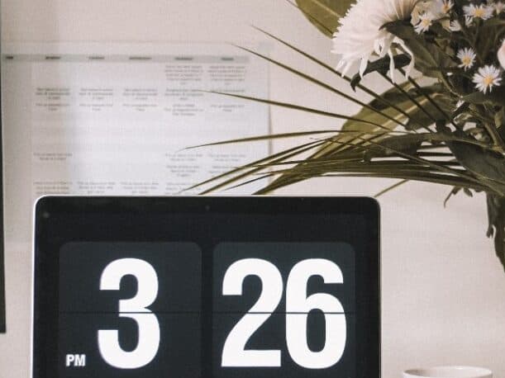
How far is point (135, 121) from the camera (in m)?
1.415
